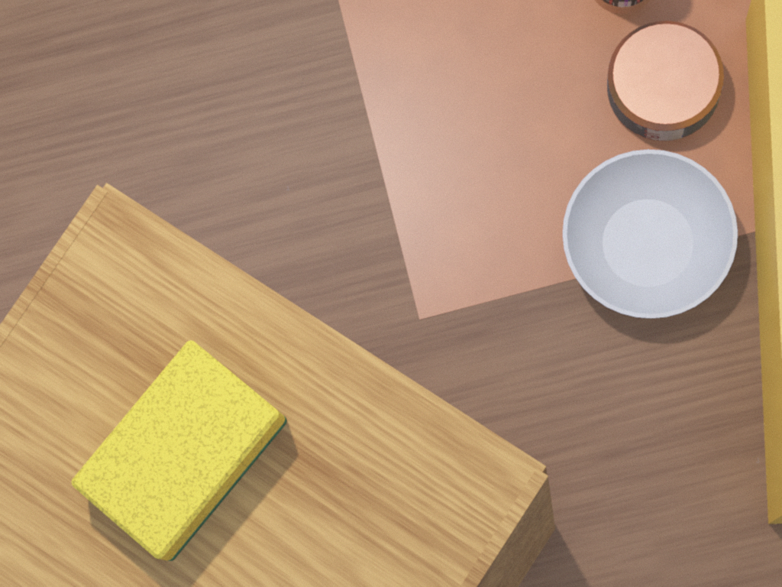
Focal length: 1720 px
Q: Range to the can seen at column 664, row 80, in cm? Round it.
A: 127
Q: Range to the point at column 228, row 251, in cm? Round it.
A: 131
Q: Range to the point at column 395, row 358, in cm? Round it.
A: 128
Q: Range to the point at column 764, row 121, in cm? Round it.
A: 121
Q: Range to the sponge seen at column 179, row 452, in cm? Round it.
A: 85
